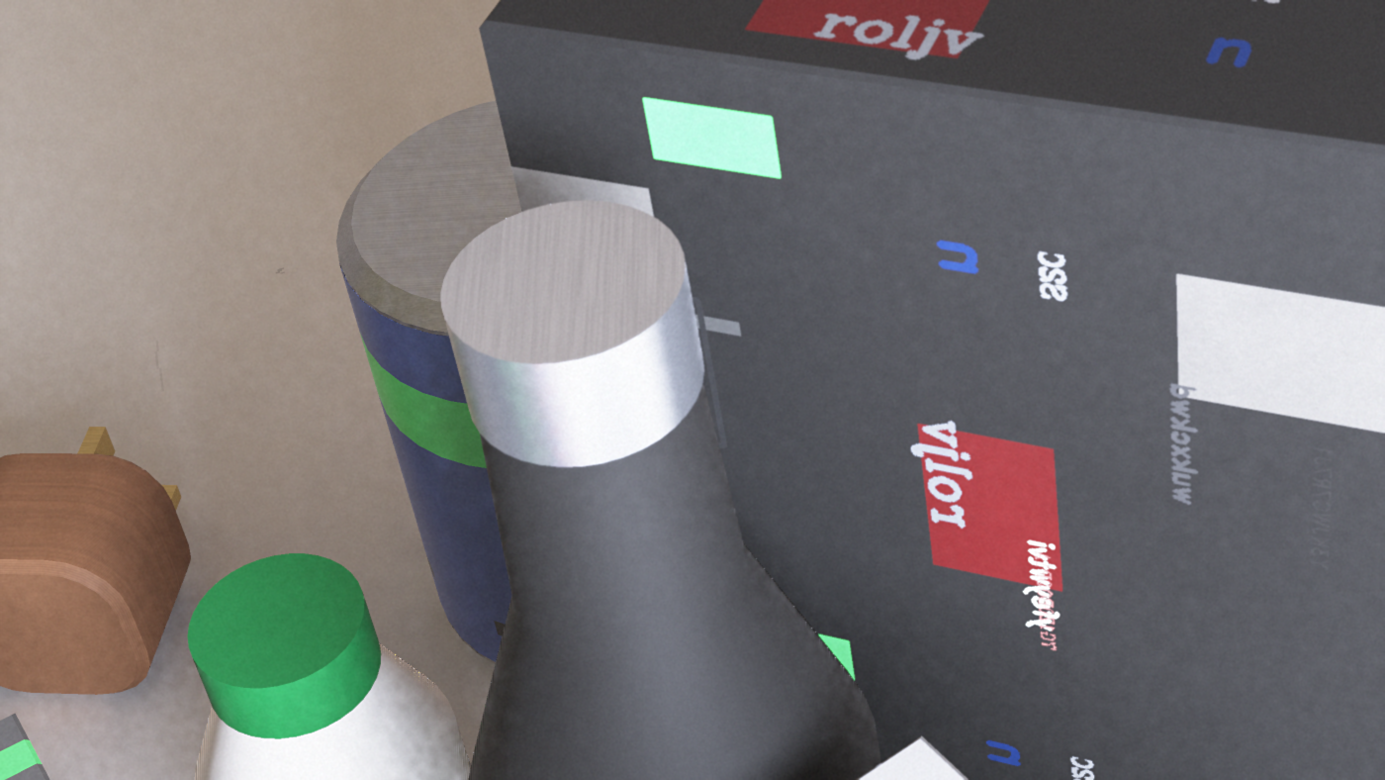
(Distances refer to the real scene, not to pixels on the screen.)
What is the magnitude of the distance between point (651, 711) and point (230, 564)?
294 mm

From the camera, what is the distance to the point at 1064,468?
1.176 feet

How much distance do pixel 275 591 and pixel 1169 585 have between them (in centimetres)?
15.9

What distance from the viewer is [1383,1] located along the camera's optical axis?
0.322m

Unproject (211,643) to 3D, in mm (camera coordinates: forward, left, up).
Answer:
(442, 80, -42)

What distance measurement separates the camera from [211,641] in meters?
0.442

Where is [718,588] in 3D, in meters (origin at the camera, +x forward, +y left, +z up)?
(0.347, -0.003, -0.026)

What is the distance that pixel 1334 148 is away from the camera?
304mm

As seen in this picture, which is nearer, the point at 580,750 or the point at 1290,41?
the point at 1290,41

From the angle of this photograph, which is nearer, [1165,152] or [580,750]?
[1165,152]

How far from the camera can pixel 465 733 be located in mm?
577

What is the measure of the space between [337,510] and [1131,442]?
0.318 m

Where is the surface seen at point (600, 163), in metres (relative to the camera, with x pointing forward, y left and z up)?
(0.354, 0.012, 0.030)

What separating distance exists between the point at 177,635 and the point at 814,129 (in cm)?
32.0

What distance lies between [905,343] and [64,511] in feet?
0.927

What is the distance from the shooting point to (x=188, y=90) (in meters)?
0.769

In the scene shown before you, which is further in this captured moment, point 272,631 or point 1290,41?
point 272,631

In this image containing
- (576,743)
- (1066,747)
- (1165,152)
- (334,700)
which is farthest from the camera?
(334,700)

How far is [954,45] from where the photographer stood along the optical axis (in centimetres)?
32.7

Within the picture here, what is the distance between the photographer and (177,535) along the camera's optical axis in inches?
23.78

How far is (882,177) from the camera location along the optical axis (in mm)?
335

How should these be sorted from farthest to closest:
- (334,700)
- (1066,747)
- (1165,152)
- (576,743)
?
(334,700), (1066,747), (576,743), (1165,152)

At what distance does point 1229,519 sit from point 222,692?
0.174m
